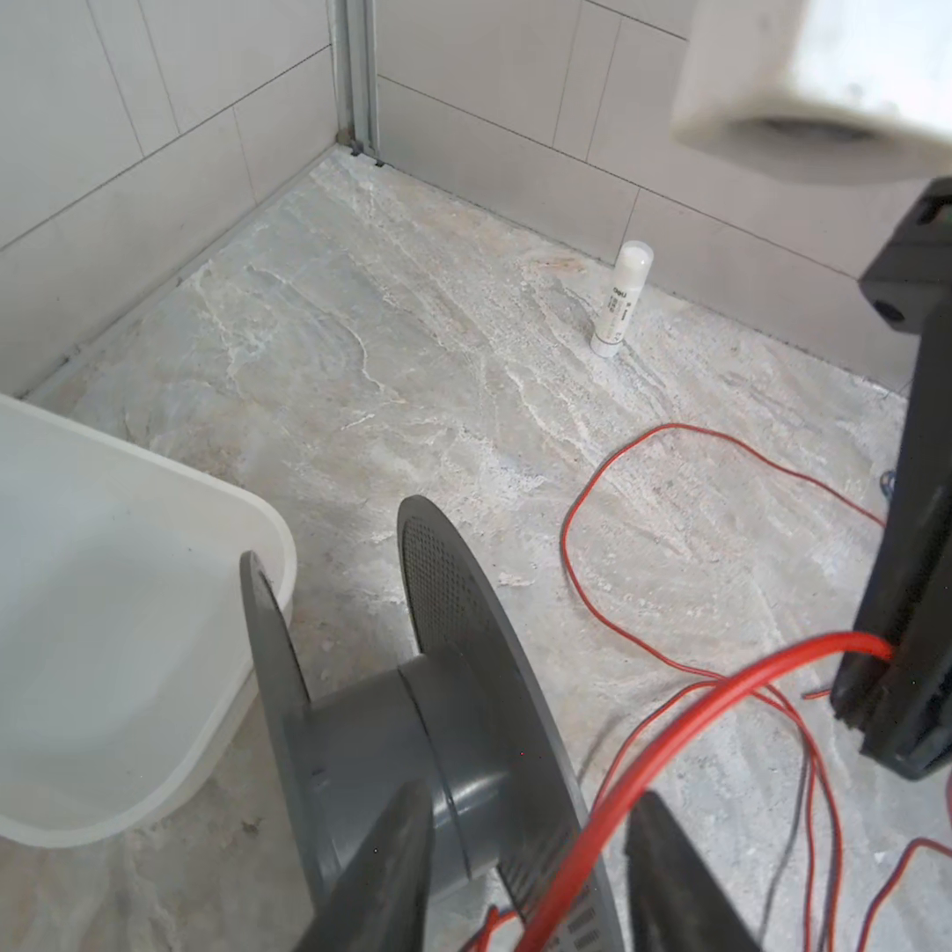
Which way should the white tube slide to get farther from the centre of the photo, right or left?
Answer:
Right.
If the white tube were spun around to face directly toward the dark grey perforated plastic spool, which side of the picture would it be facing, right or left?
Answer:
Left.
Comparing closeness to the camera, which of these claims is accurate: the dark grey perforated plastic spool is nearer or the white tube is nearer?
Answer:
The dark grey perforated plastic spool is nearer.
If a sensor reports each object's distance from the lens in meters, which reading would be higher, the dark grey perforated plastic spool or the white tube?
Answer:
The white tube.
